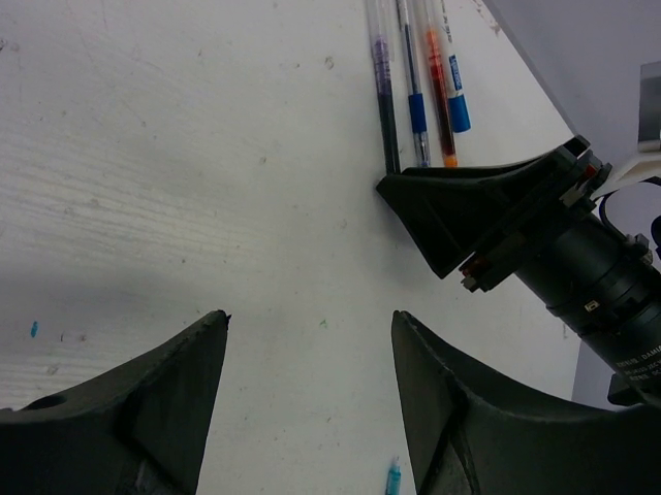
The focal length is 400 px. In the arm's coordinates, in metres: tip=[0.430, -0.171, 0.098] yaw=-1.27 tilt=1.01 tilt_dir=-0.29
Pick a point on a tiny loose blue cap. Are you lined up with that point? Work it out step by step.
Tiny loose blue cap: pixel (394, 476)
Spot straight below the gripper: (209, 288)
Gap right in the picture ≈ 0.156 m
Gap up in the picture ≈ -0.175 m
Picture right, in the arm's axes = (cos(yaw), sin(yaw)) = (cos(-1.27), sin(-1.27)) = (0.296, -0.955)
Picture up, in the arm's axes = (-sin(yaw), cos(yaw)) = (0.955, 0.296)
Move = gap right × picture right + gap up × picture up = 0.156 × (0.296, -0.955) + (-0.175) × (0.955, 0.296) = (-0.121, -0.201) m
Target = tip + move = (0.430, -0.171) + (-0.121, -0.201) = (0.309, -0.372) m
Length of the move = √((-0.121)² + (-0.201)²) = 0.235 m
Lined up (within 0.02 m)? 0.235 ≥ 0.02, so no
